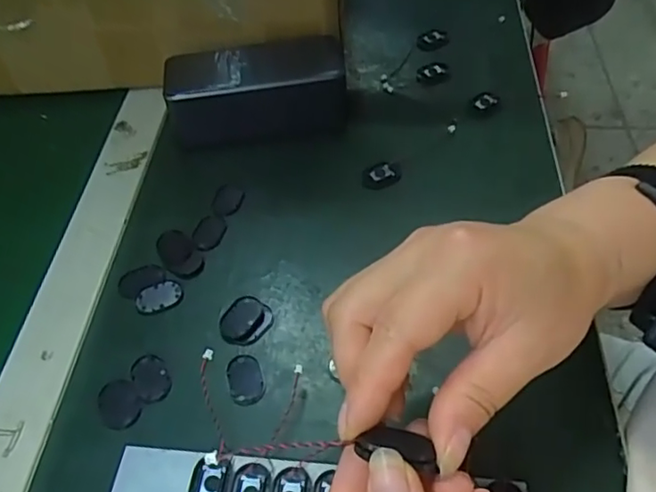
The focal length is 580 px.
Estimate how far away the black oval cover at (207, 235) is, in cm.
38.5
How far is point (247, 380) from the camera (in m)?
0.315
